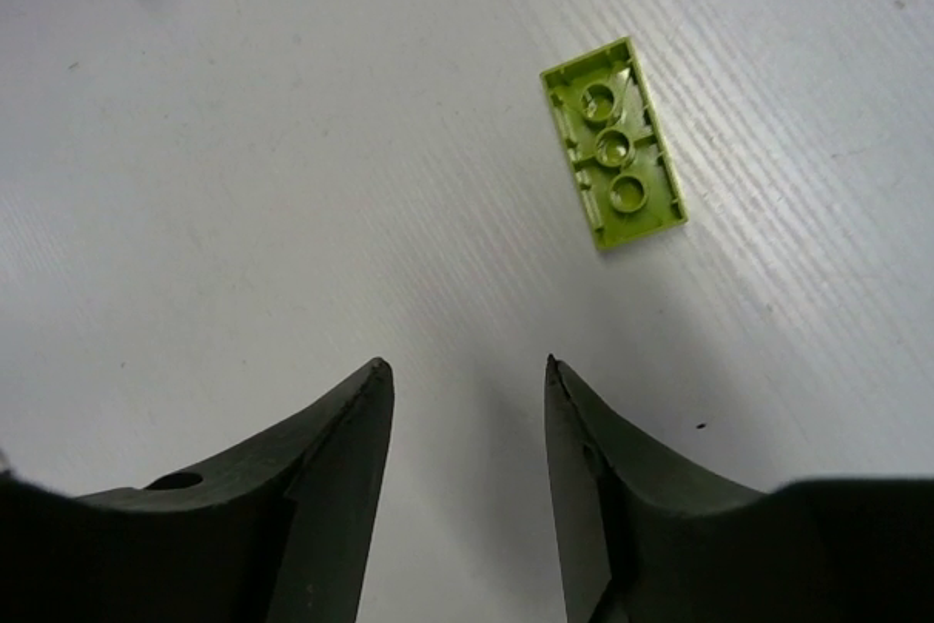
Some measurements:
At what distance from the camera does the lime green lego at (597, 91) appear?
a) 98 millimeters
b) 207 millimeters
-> b)
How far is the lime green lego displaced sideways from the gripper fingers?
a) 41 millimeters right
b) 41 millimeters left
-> a)
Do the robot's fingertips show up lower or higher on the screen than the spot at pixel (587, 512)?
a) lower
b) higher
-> b)
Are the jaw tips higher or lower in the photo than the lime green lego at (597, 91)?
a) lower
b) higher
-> a)
